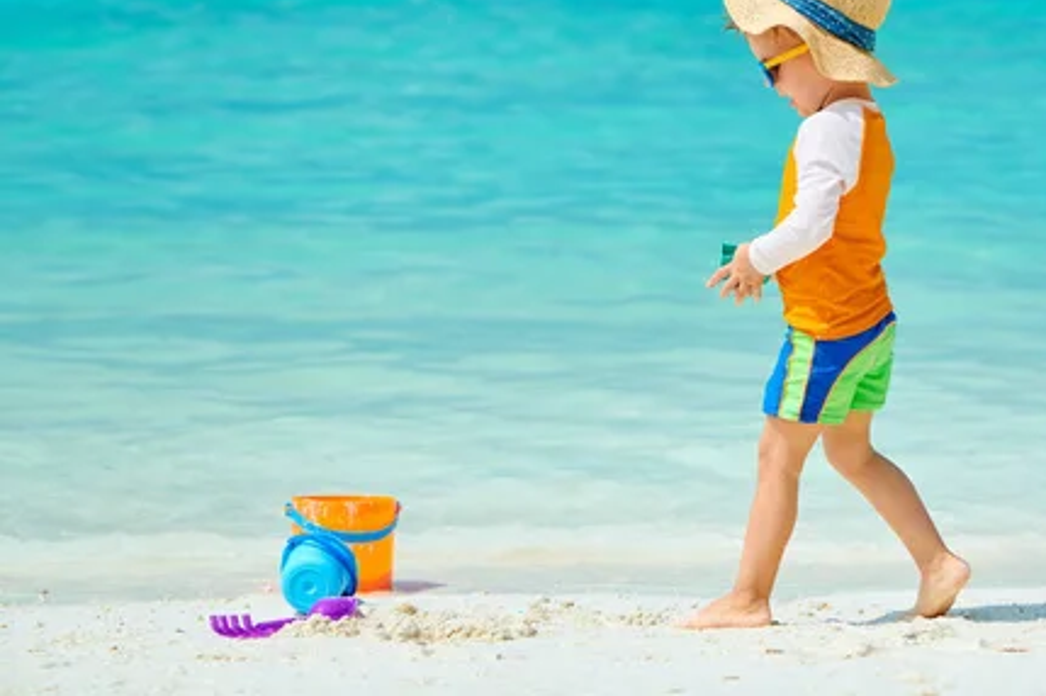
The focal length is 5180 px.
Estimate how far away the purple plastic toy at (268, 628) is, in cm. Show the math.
Edges: (212, 630), (358, 608)
Physical size ~ 26.8 cm
Apparent size = sqrt((358 - 212)**2 + (630 - 608)**2) = 148 px
Depth = focal length * physical size / apparent size = 5180 * 26.8 / 148 = 938.0 cm
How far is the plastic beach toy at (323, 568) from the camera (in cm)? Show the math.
Edges: (305, 532), (305, 614)
Physical size ~ 15.7 cm
Apparent size = 614 - 532 = 82 px
Depth = focal length * physical size / apparent size = 5180 * 15.7 / 82 = 991.8 cm
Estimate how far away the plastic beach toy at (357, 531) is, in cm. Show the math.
Edges: (285, 508), (402, 508)
Physical size ~ 23.1 cm
Apparent size = 402 - 285 = 117 px
Depth = focal length * physical size / apparent size = 5180 * 23.1 / 117 = 1022.7 cm
